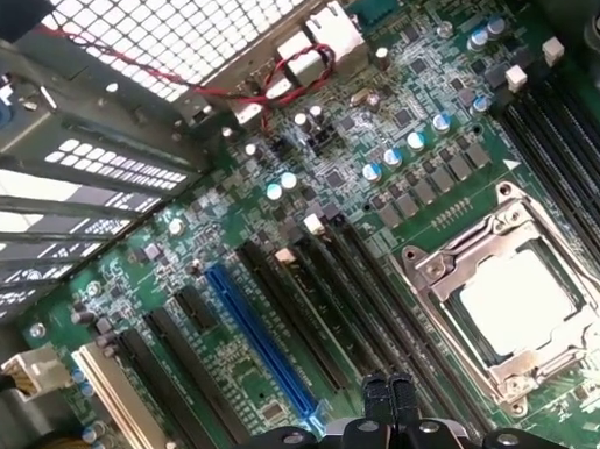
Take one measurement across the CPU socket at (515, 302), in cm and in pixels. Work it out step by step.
True span ≈ 8.2 cm
Endpoints: (464, 232), (564, 367)
Span in pixels = √((564 - 464)² + (367 - 232)²) = 168 px
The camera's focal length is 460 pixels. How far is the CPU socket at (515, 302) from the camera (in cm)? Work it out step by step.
Depth = focal length · true span / span in pixels = 460 · 8.2 / 168 = 22.5 cm
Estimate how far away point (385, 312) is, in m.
0.23
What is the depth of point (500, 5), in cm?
22.5
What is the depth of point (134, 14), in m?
0.14
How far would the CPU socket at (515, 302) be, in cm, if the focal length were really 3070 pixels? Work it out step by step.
Depth = focal length · true span / span in pixels = 3070 · 8.2 / 168 = 149.8 cm
